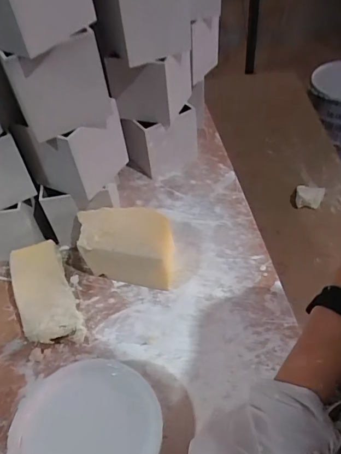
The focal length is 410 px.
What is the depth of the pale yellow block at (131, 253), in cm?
65.3
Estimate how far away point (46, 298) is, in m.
0.609
